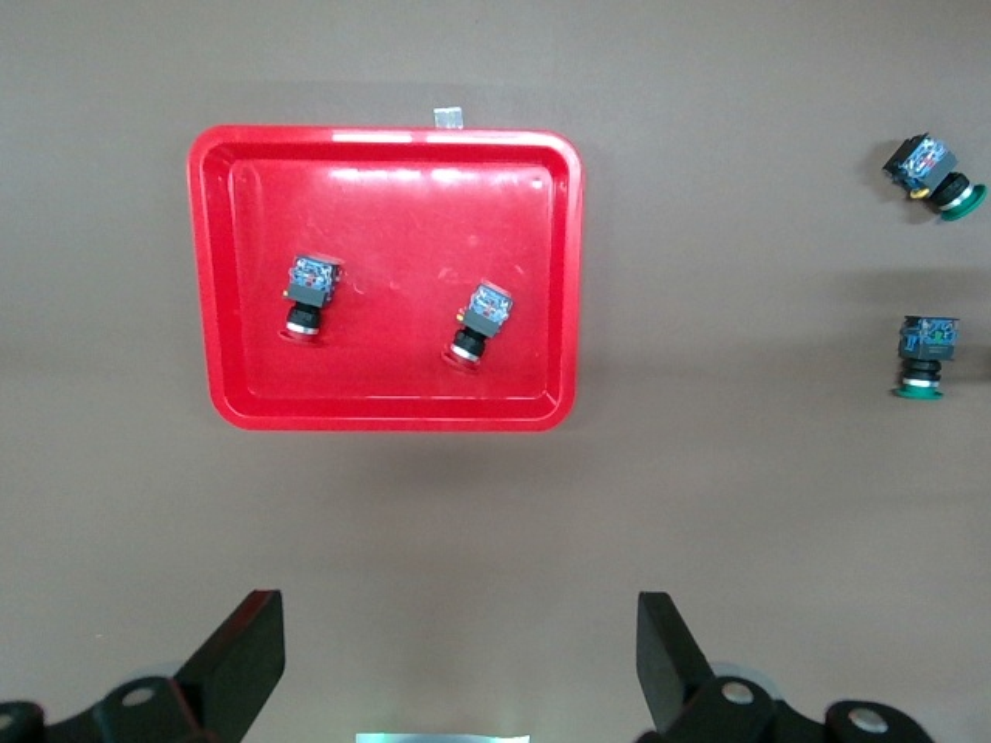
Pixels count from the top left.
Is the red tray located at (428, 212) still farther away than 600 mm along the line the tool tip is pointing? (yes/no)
No.
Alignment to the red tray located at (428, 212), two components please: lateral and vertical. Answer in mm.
55 mm to the left / 177 mm up.
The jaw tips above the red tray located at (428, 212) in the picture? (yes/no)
No.
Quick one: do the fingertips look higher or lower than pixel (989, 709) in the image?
Higher.
